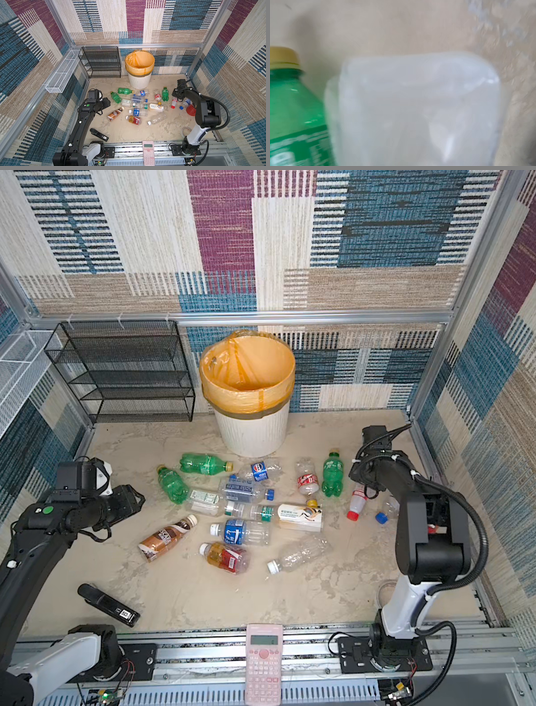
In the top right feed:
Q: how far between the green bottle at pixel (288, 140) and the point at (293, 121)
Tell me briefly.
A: Around 0.013 meters, point to point.
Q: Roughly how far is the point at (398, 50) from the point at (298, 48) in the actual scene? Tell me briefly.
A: They're about 0.098 meters apart.
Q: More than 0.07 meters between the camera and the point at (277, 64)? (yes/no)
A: Yes
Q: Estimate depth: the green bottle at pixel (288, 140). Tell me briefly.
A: Estimated at 0.111 meters.
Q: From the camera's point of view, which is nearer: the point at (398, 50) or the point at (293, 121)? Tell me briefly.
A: The point at (293, 121), it seems.
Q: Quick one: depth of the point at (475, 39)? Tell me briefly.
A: 0.142 meters, roughly.
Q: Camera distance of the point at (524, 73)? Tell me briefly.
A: About 0.132 meters.
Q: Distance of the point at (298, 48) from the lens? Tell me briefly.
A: Close to 0.176 meters.
